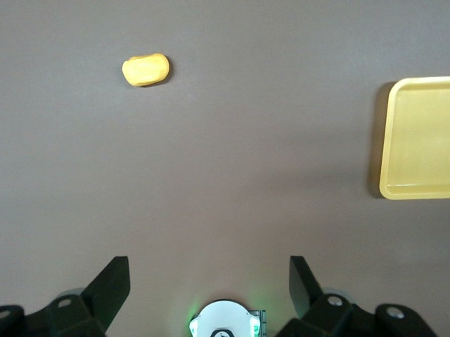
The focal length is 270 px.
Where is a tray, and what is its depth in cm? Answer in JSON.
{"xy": [416, 140], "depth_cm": 59.5}
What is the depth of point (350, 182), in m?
0.62
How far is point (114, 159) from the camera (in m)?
0.63
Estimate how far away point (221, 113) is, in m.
0.60
